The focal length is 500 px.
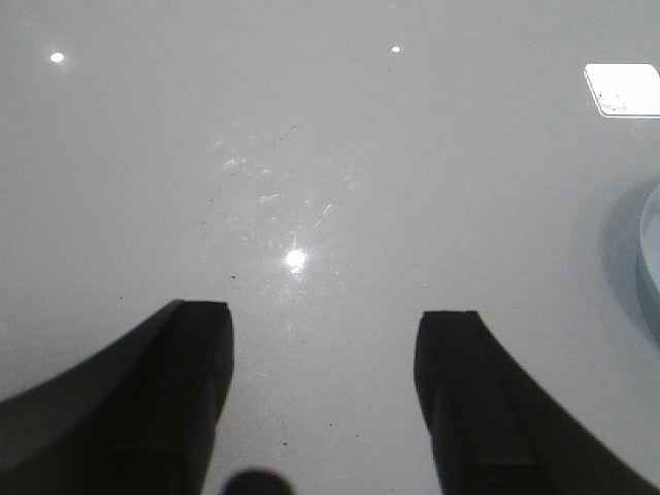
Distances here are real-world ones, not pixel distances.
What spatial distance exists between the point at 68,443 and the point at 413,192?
0.336 meters

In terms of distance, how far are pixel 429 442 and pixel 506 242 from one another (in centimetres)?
14.9

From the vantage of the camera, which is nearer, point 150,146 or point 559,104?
point 150,146

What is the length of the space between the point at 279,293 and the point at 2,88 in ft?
1.067

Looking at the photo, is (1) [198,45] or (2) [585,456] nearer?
(2) [585,456]

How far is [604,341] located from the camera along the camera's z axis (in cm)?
31.7

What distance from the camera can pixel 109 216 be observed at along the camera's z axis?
370 mm

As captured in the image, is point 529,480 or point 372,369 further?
point 372,369

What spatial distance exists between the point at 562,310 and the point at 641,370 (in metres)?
0.054

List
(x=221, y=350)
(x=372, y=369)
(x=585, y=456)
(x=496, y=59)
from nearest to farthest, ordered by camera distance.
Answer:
(x=585, y=456) → (x=221, y=350) → (x=372, y=369) → (x=496, y=59)

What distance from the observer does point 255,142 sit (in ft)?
1.351

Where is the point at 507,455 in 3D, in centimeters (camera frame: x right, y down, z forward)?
(2.5, 3.3, 7.3)

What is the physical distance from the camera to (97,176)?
391mm

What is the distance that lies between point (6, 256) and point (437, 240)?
0.299 metres

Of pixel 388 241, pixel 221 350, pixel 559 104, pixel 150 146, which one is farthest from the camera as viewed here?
pixel 559 104

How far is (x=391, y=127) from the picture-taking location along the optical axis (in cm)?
42.3

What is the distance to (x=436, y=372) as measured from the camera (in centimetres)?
9.4

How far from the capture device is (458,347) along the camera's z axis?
0.098 meters

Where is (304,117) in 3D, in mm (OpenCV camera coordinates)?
(-22, -91, 429)

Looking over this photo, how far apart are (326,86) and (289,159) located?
9.2 centimetres

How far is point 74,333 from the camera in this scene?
31.9 cm

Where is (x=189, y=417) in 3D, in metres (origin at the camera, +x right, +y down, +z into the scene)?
(-0.022, 0.030, 0.079)

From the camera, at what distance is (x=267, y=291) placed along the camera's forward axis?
33.6 cm
